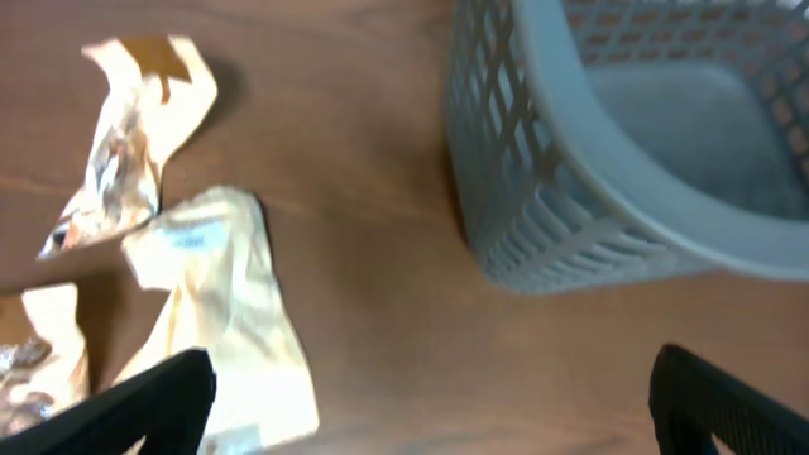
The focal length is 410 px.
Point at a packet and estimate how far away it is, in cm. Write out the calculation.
Location: (161, 95)
Opposite edges: (114, 235), (156, 37)
Size in the image = sqrt((156 - 114)^2 + (235 - 37)^2) = 202 px
Physical size ≈ 17.2 cm
Distance from the camera = focal length * physical size / size in the image = 410 * 17.2 / 202 = 34.9 cm
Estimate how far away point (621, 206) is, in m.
0.111
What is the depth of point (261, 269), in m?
0.356
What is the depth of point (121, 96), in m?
0.357
